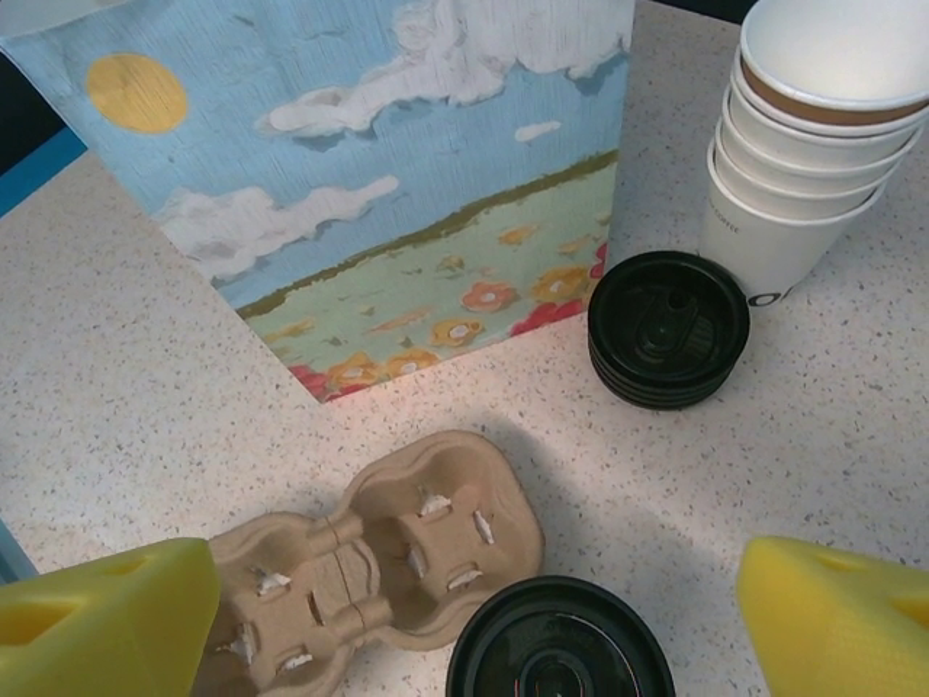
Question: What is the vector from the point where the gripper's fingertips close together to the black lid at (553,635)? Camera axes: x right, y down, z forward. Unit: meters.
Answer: (0.033, 0.075, 0.128)

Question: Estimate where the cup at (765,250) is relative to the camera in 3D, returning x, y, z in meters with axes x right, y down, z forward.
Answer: (0.165, -0.057, 0.311)

